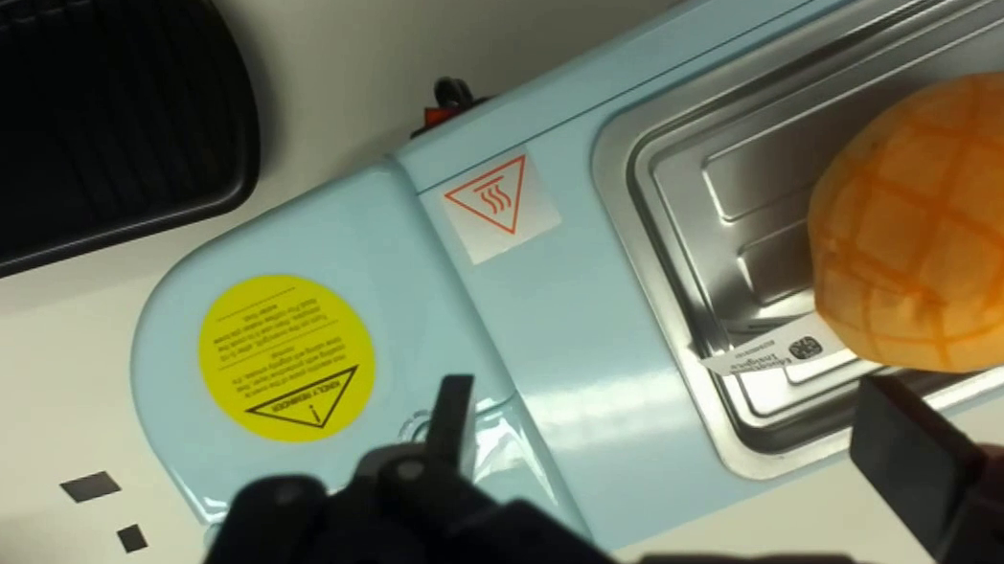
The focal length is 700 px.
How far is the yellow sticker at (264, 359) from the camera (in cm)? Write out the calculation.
True size: about 6.4 cm
Endpoints: (199, 359), (374, 359)
Size in pixels = 374 - 199 = 175 px
Distance from the camera = focal length * true size / size in pixels = 700 * 6.4 / 175 = 25.6 cm
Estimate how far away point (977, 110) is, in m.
0.185
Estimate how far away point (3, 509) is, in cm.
51.5
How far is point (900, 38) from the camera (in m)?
0.231
